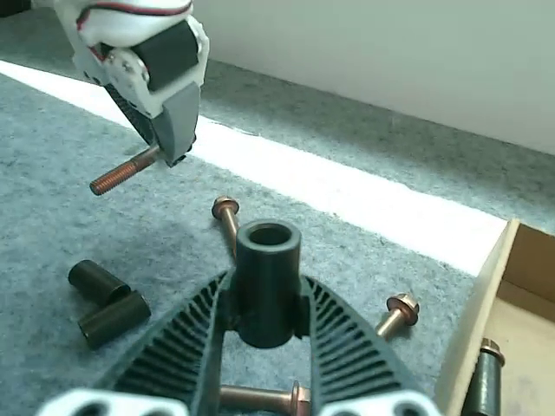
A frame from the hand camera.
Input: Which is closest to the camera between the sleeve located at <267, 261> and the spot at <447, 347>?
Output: sleeve located at <267, 261>
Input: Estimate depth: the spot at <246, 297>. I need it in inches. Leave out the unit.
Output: 4.5
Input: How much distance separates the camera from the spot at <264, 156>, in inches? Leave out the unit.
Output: 14.3
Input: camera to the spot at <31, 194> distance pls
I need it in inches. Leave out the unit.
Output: 11.8
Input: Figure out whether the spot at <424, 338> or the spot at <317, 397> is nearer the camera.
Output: spot at <317, 397>
